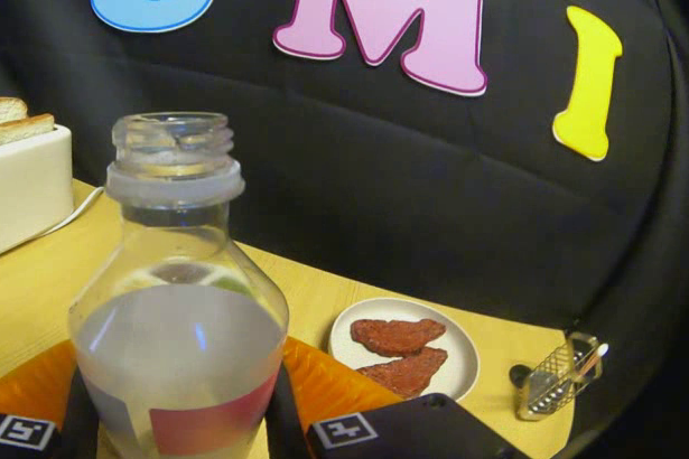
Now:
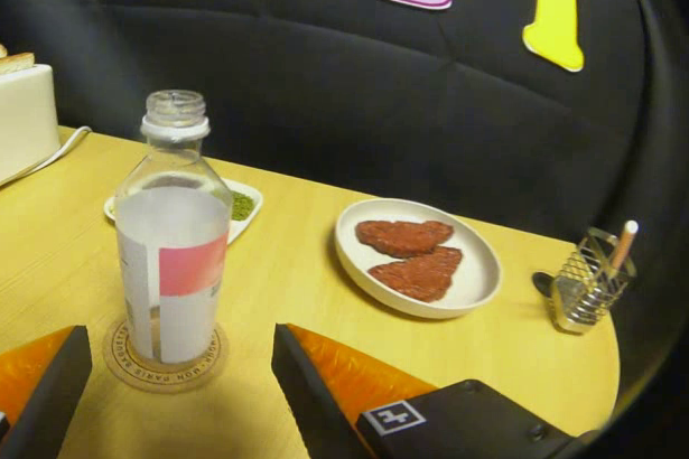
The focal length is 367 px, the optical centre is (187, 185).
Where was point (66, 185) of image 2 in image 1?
[79, 250]
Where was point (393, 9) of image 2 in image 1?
[426, 94]
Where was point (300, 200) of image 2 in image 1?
[303, 291]
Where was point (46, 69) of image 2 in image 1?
[65, 134]
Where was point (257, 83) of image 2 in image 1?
[277, 160]
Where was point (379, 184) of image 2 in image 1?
[383, 273]
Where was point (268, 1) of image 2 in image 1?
[298, 76]
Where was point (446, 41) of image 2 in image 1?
[473, 130]
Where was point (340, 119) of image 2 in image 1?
[355, 203]
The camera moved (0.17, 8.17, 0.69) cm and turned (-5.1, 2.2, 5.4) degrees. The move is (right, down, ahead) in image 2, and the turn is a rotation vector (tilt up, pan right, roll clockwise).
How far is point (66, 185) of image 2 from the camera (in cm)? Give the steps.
In image 1: (79, 250)
Lens distortion: too large to triangulate
Depth by eye ≈ 48.1 cm
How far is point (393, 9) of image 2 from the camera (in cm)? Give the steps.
In image 1: (426, 94)
Lens distortion: too large to triangulate
Depth by eye ≈ 43.3 cm
